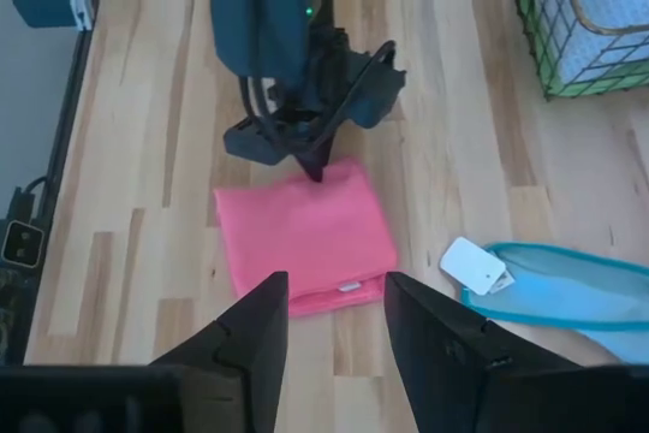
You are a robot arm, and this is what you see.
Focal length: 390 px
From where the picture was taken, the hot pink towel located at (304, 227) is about 39.8 cm away.
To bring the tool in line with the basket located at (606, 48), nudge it right.
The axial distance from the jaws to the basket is 25.4 cm.
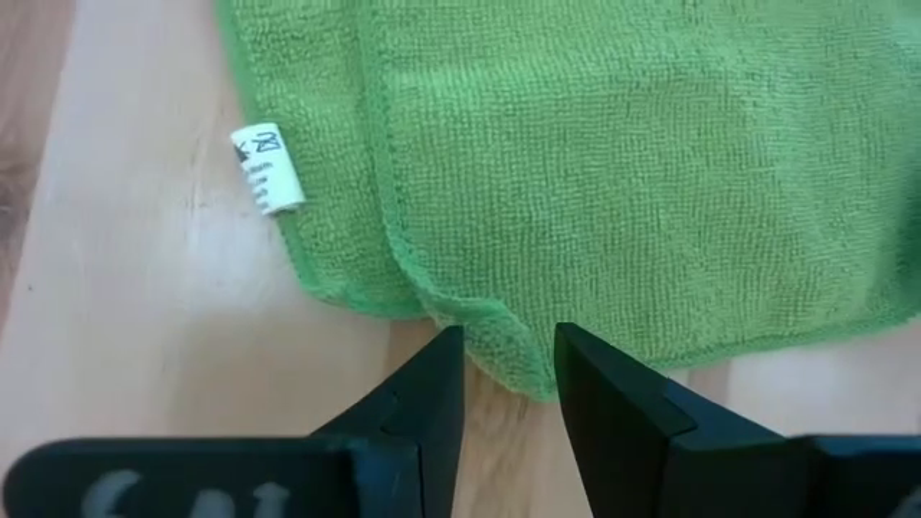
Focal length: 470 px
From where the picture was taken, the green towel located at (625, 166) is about 12.9 cm away.
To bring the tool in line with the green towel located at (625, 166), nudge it right.
